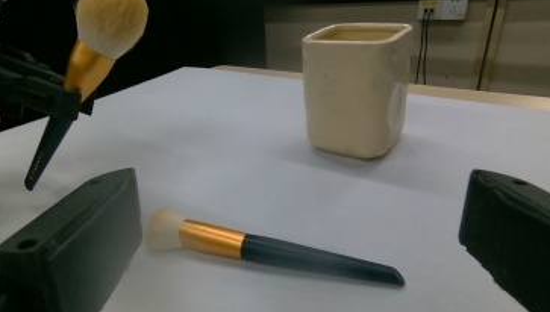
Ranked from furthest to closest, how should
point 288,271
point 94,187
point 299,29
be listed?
point 299,29 → point 288,271 → point 94,187

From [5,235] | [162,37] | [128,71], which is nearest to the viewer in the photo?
[5,235]

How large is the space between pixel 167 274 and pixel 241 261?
0.160ft

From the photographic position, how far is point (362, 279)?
0.635 ft

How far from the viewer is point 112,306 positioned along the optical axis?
0.194 meters

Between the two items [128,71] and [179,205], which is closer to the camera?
[179,205]

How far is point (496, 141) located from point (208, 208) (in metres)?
0.275

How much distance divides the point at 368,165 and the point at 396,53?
0.324 ft

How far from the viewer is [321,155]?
1.068 feet

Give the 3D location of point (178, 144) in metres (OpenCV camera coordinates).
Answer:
(-0.112, -0.013, 0.378)

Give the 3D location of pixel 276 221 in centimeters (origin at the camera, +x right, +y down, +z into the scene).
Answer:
(0.1, 4.9, 24.7)

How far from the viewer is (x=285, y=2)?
1342mm

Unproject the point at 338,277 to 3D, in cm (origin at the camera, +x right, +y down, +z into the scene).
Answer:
(3.8, 7.3, 19.7)

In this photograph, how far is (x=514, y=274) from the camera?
0.066 meters

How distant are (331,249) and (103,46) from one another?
217 mm

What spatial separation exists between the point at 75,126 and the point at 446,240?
48.1 centimetres

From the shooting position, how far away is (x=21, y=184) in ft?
1.100

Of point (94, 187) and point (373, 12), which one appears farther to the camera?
point (373, 12)

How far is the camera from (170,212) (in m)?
0.231

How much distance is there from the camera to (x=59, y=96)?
0.239 metres

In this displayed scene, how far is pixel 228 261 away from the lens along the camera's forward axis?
0.218 meters

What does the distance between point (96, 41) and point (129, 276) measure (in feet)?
0.549

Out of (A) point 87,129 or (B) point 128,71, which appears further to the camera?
(B) point 128,71
